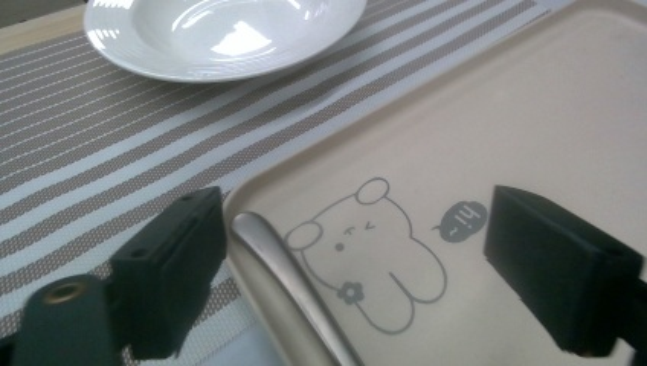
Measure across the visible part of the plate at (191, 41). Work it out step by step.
Actual size: about 16.5 cm
Edges: (90, 41), (337, 41)
Size in pixels = 337 - 90 = 247 px
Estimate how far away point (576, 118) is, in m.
0.22
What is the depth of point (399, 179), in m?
0.19
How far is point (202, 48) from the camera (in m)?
0.26
